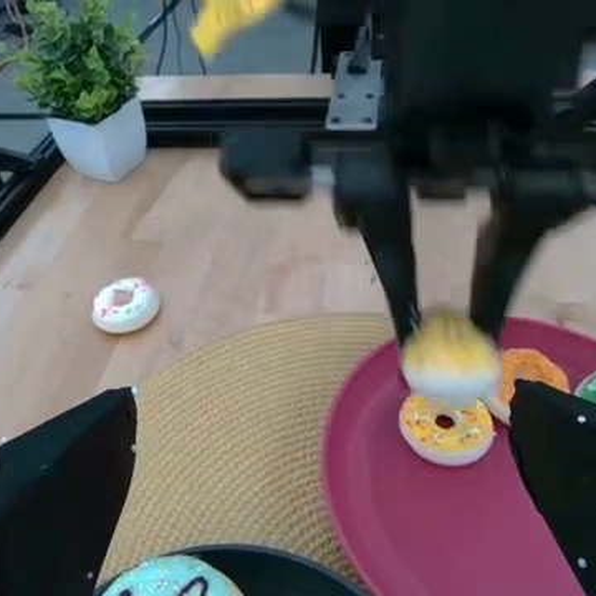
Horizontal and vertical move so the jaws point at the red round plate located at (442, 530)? right by 2.9 inches / down by 5.5 inches
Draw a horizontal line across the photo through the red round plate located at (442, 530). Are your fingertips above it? yes
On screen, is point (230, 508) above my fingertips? no
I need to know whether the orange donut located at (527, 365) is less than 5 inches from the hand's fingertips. no
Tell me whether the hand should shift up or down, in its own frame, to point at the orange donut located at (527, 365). down
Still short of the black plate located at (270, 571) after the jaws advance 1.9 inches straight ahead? yes
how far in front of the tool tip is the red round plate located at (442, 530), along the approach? 4.4 inches
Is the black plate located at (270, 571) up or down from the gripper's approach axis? down
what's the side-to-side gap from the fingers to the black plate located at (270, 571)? left by 0.4 inches
